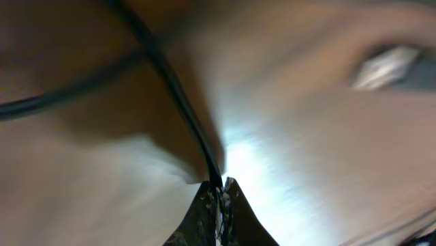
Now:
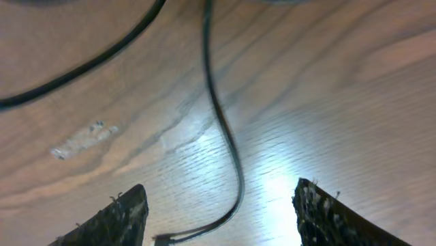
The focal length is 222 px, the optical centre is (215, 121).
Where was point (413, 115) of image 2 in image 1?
[340, 152]
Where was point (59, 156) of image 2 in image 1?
out of view
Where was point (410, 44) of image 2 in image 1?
[308, 65]
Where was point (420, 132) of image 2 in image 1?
[354, 167]
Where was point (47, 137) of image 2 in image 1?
out of view
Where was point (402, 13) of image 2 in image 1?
[282, 21]
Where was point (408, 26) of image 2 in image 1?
[297, 40]
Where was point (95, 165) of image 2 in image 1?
out of view
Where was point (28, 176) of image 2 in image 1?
out of view
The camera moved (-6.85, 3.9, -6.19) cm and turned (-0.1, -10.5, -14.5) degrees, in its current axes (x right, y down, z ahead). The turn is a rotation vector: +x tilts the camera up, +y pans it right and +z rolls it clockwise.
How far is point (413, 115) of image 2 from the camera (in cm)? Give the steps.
Same point in image 1: (340, 152)
Lens distortion: small
With the camera's turn undone = (340, 152) rotated by (0.1, 10.5, 14.5) degrees = (386, 195)
Shift in y = 195 − 115 = 80 px
Pixels from centre = 195 − 121 = 74 px
Depth = (focal length × move down − pixels from centre × move ahead) ÷ shift = (222 × 3.9 − 74 × (-6.19)) ÷ 80 = (865.8 − (-458.06)) ÷ 80 = 1323.86 ÷ 80 = 16.5 cm
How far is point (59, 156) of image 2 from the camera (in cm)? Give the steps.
Same point in image 1: out of view, so can't triangulate
Depth ≈ 21.7 cm
